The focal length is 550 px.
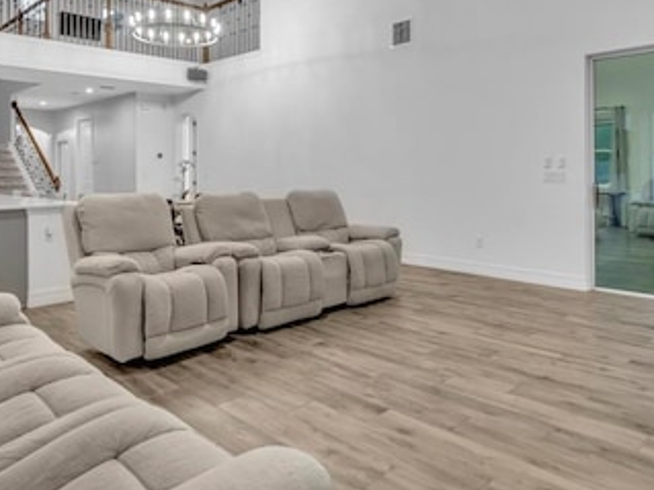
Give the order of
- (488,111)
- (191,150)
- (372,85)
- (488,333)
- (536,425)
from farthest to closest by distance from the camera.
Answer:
(191,150), (372,85), (488,111), (488,333), (536,425)

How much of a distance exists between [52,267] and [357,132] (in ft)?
13.3

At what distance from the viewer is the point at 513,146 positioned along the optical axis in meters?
5.59

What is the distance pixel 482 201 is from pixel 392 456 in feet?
13.1

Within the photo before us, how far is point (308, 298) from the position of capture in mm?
4247

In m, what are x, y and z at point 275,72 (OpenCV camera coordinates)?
(-0.81, -2.70, 8.19)

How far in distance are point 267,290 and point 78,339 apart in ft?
4.47

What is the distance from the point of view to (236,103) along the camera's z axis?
29.3 ft

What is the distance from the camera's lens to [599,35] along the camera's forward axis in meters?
4.92

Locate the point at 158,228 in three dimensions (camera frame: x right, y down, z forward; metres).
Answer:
(-1.20, -0.14, 3.87)

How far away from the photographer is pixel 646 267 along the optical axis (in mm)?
5148

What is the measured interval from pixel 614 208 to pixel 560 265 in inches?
28.4

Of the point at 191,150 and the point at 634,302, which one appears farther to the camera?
the point at 191,150

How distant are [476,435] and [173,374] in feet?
5.70

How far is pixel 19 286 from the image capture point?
472 centimetres

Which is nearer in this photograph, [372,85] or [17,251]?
[17,251]

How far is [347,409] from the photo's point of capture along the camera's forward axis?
2852mm

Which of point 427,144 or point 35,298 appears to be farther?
point 427,144

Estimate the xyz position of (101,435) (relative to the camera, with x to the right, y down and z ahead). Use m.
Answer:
(-0.56, 0.46, 1.41)

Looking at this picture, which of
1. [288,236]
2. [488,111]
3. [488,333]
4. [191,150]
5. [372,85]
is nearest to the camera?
[488,333]

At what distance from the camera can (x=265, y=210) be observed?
4.67 m

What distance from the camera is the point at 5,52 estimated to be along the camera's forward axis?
23.1ft

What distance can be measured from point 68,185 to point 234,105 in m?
6.68
